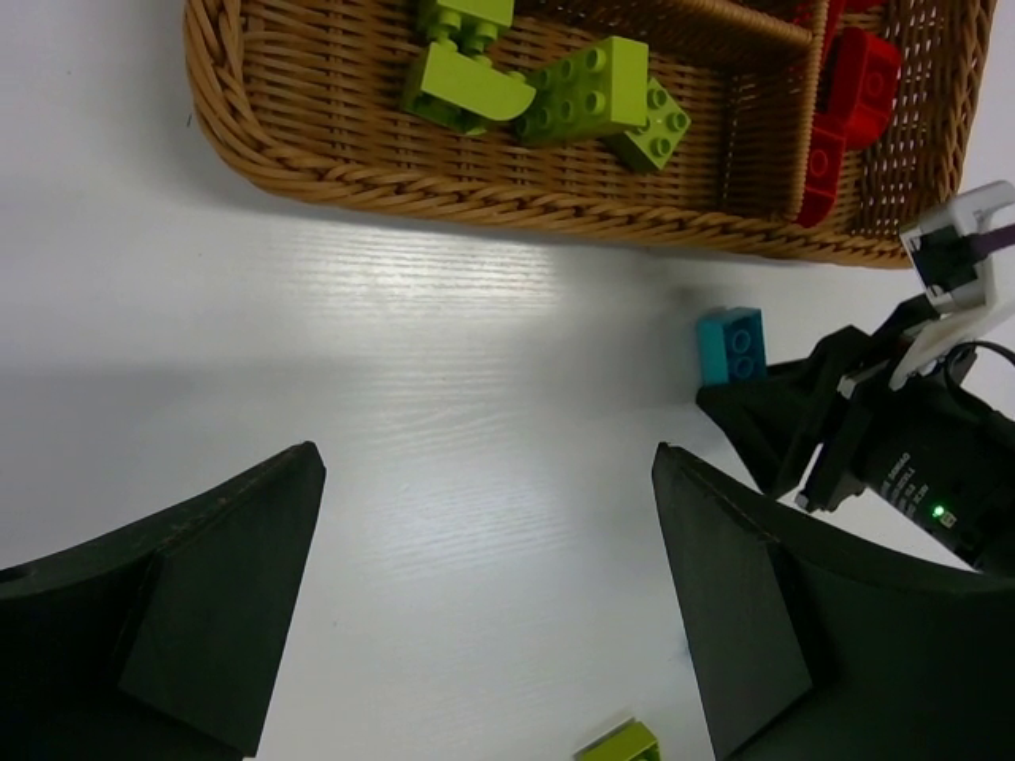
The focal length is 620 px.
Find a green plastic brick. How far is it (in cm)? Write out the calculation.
Location: (643, 149)
Endpoints: (627, 163), (675, 100)
Size in the image = √((675 - 627)² + (163 - 100)²) = 79 px
Physical size ≈ 3.7 cm
Depth = focal length · physical size / size in the image = 620 · 3.7 / 79 = 29.0 cm
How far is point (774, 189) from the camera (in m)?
0.316
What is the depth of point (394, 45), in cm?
26.3
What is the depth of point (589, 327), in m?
0.338
